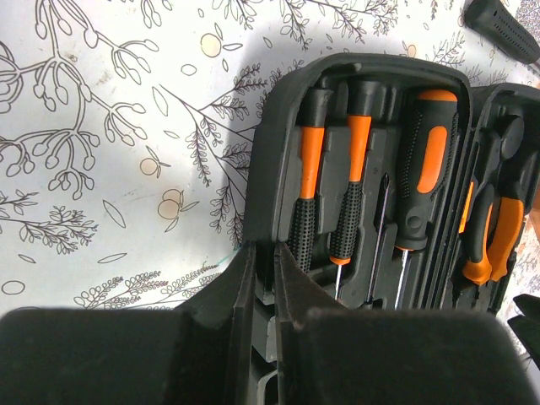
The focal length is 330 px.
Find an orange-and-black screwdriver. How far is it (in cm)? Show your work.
Pixel: (363, 90)
Opposite edges: (337, 266), (364, 80)
Size in the image = √((364 - 337)² + (266 - 80)²) = 188 px
Physical size ≈ 9.3 cm
Distance from the camera = focal length × physical size / size in the image = 330 × 9.3 / 188 = 16.3 cm
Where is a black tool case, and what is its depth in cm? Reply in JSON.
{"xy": [521, 97], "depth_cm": 23.9}
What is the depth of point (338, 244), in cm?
17.1
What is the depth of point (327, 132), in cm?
14.5
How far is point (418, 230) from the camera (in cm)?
20.3
